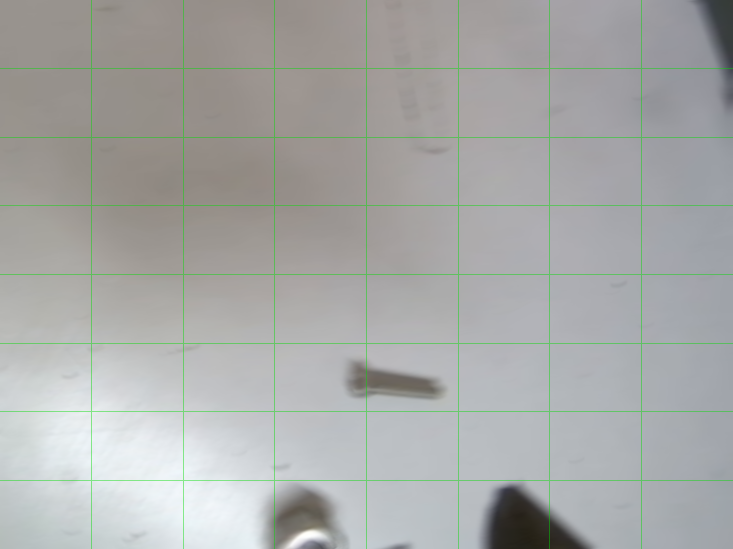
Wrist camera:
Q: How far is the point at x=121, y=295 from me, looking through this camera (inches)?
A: 6.3
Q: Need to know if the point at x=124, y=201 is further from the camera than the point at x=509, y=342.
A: No
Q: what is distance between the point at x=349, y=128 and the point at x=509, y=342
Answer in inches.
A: 4.0
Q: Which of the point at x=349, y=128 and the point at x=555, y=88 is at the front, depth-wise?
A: point at x=349, y=128
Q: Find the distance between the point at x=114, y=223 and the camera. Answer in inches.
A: 6.1
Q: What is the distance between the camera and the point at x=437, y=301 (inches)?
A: 8.3
